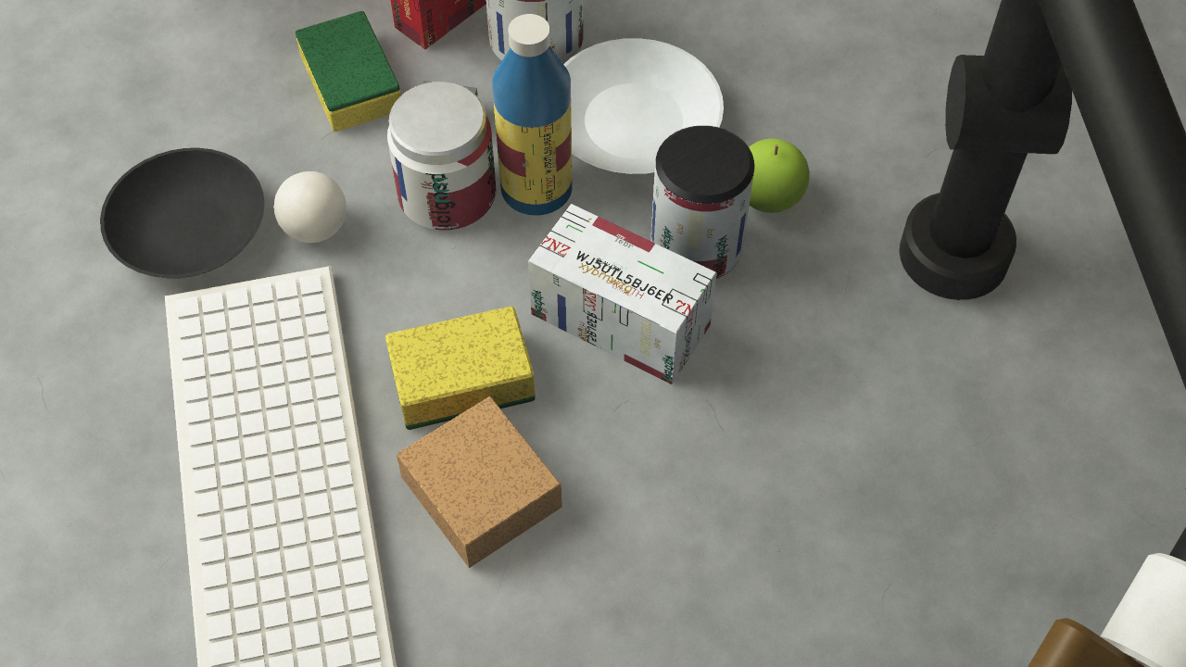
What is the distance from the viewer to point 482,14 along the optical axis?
4.414ft

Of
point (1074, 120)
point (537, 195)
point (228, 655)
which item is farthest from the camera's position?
point (1074, 120)

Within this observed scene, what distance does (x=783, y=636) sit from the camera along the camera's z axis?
1032 mm

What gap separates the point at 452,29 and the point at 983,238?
1.656 feet

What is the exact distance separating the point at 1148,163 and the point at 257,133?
2.397 ft

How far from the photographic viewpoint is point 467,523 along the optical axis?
3.397ft

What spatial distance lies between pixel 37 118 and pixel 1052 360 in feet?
2.823

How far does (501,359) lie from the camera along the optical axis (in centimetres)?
110.6

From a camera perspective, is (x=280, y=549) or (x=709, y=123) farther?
(x=709, y=123)

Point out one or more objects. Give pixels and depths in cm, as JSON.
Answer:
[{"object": "plate", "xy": [637, 101], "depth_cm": 128.5}]

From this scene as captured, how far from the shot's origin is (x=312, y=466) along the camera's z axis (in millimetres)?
1082

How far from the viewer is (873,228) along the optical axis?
121.9 cm

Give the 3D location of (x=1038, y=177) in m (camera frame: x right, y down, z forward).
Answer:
(0.370, -0.130, 1.247)

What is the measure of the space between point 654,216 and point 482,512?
275 mm

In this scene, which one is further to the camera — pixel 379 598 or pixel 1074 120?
pixel 1074 120

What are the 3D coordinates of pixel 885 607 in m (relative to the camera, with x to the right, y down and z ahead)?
(0.203, 0.190, 1.044)

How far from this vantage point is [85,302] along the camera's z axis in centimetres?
117.9

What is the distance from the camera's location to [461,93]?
1.166m
